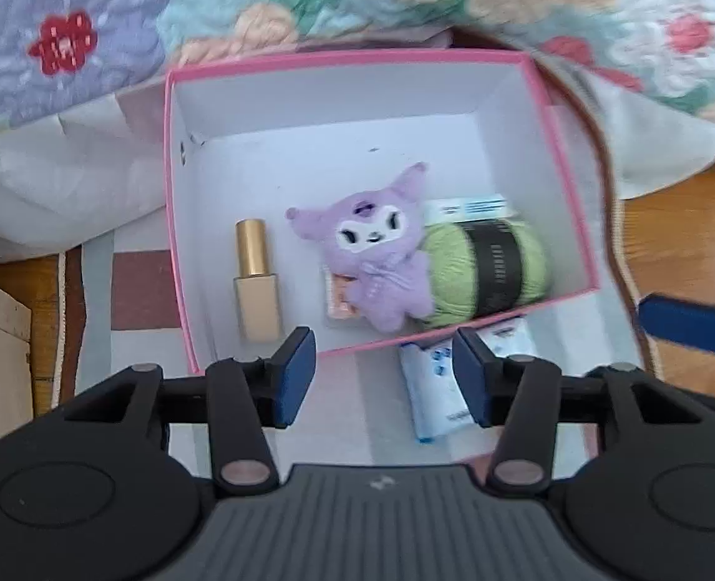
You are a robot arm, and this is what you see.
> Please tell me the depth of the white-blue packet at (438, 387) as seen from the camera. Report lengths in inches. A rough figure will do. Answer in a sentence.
The camera is separated from the white-blue packet at (438, 387) by 14 in.
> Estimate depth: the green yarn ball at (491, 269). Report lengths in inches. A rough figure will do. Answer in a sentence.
The distance from the camera to the green yarn ball at (491, 269) is 13 in.
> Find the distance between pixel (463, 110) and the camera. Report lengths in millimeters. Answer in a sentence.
The depth of pixel (463, 110) is 430 mm.
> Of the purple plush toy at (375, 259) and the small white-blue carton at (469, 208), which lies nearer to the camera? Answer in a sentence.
For the purple plush toy at (375, 259) versus the small white-blue carton at (469, 208), closer to the camera is the purple plush toy.
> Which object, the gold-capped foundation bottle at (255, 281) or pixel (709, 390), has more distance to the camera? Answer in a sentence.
Comparing how far the gold-capped foundation bottle at (255, 281) and pixel (709, 390) are from the camera, the farther is pixel (709, 390).
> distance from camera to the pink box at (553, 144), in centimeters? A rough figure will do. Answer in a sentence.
The estimated depth of the pink box at (553, 144) from the camera is 33 cm.
